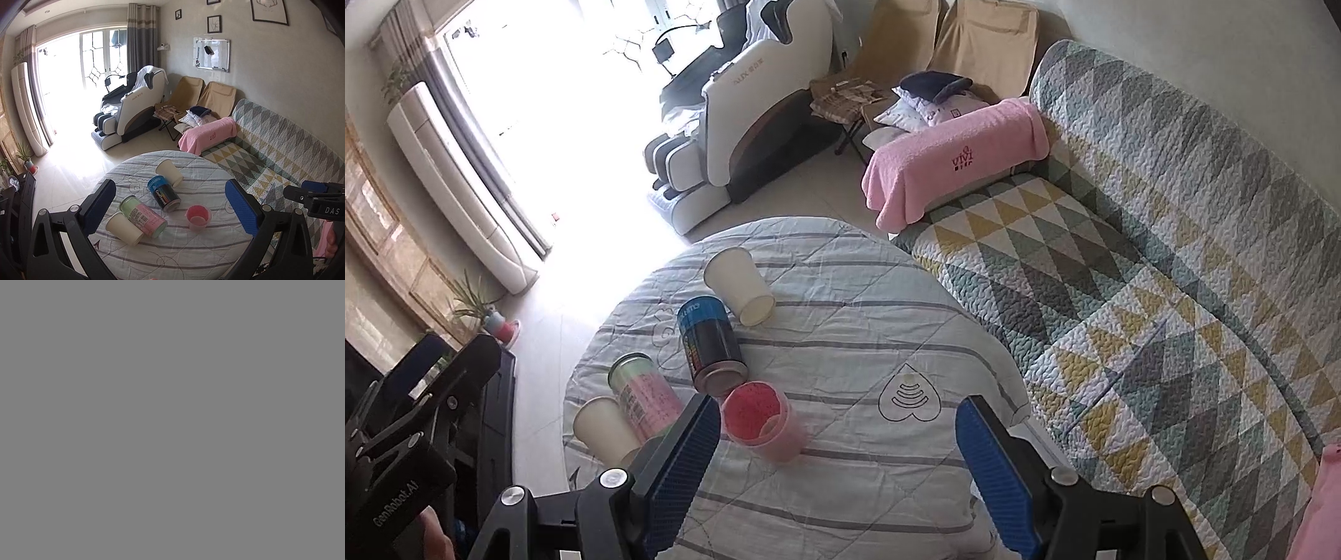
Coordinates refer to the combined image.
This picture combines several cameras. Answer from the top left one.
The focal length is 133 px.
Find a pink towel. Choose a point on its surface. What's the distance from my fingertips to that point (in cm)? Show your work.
Where the fingertips would meet: at (169, 176), depth ≈ 13.1 cm
Pink towel: at (206, 134), depth ≈ 109.7 cm
Ahead = object depth − fingertip depth = 109.7 − 13.1 = 96.6 cm
Right of the fingertips ≈ 31.8 cm
Down from the fingertips ≈ -9.5 cm
Total distance = √(ahead² + right² + down²) = √(96.6² + 31.8² + (-9.5)²) = 102.1 cm
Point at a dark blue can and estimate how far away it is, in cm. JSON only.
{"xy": [164, 196], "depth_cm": 36.9}
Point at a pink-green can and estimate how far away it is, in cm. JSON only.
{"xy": [143, 216], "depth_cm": 30.5}
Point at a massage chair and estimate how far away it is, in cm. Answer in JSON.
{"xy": [133, 107], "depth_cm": 176.5}
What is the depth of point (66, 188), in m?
1.159
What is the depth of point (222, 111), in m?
1.512
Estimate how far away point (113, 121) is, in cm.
170.1
